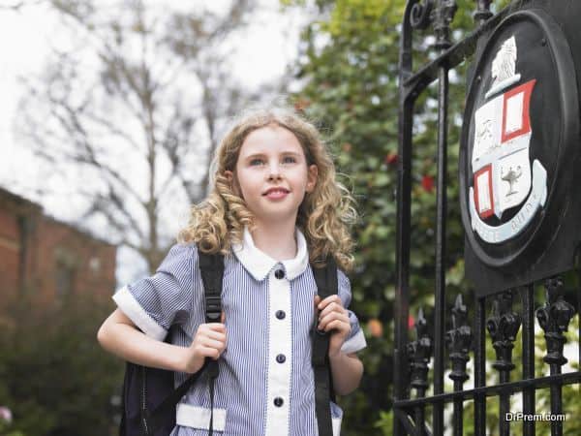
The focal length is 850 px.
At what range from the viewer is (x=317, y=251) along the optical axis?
8.46ft

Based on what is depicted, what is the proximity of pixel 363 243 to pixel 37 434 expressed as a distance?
41.9 ft

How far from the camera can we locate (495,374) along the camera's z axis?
372 centimetres

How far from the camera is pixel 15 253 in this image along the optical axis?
2289 centimetres

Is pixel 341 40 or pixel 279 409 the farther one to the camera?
pixel 341 40

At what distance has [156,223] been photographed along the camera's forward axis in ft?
53.8

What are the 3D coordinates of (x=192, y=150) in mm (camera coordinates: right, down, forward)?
(-1973, -1351, 16969)

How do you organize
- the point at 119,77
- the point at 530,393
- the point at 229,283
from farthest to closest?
the point at 119,77
the point at 229,283
the point at 530,393

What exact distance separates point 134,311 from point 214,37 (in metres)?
15.2

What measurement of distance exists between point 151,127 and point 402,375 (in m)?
14.7

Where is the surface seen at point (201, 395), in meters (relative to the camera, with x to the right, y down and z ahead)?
(-0.24, 0.48, 2.30)

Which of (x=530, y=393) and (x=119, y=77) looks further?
(x=119, y=77)

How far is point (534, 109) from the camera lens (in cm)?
196

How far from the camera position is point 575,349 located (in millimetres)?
3295

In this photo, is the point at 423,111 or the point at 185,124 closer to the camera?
the point at 423,111

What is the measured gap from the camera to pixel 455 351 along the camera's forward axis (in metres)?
2.34

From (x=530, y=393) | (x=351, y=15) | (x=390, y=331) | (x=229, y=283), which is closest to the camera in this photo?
(x=530, y=393)

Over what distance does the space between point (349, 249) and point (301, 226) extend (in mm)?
167

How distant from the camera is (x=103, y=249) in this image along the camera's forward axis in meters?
22.3

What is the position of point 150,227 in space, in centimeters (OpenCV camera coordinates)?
(-269, 18, 1628)

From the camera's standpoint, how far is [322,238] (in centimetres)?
261

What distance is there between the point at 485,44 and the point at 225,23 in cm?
1519

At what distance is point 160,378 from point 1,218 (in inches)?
825
